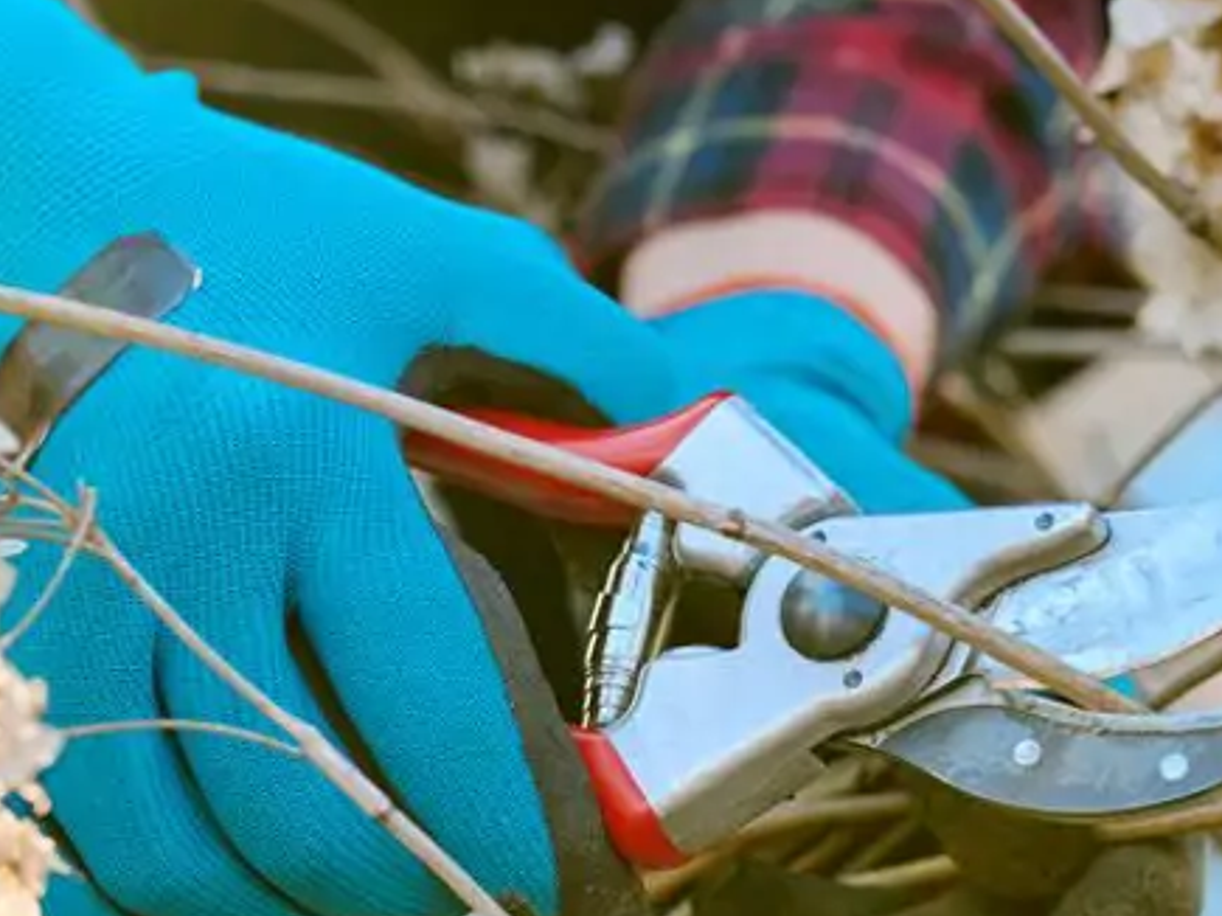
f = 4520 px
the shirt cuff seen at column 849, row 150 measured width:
0.089m.
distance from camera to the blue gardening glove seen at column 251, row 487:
0.666m.
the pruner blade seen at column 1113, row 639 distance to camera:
0.661m.
